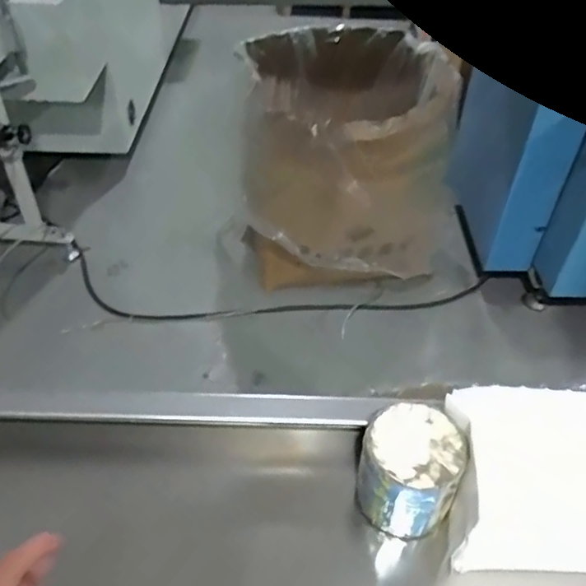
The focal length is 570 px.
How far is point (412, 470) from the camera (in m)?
0.470
